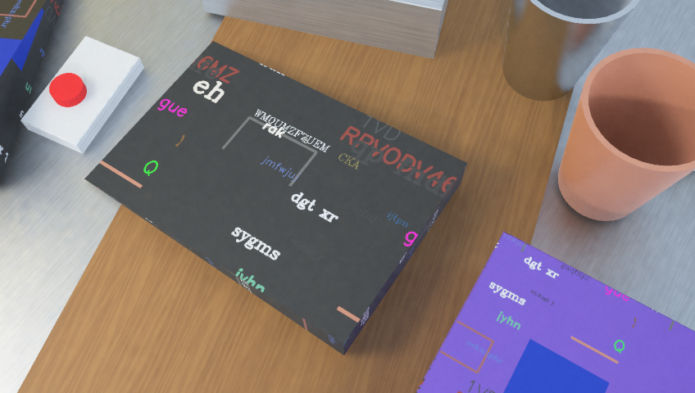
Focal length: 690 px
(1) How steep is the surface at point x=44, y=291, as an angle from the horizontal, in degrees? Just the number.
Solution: 0
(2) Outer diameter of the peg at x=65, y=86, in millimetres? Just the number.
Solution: 20
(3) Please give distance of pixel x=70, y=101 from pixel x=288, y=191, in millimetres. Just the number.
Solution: 143
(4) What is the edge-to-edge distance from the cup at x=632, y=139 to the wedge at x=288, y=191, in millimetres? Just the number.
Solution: 52
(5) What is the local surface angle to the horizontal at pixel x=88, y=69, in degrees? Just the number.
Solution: 0
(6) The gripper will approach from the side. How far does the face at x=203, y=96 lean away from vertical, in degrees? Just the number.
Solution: 82
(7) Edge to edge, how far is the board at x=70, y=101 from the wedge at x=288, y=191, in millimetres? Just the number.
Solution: 14
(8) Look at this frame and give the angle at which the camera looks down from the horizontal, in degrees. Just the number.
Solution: 65
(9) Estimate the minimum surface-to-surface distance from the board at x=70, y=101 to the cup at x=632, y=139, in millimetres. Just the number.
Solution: 258
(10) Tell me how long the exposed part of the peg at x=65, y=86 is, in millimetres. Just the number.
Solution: 7
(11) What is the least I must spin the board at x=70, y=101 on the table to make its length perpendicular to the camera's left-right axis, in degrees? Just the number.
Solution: 26
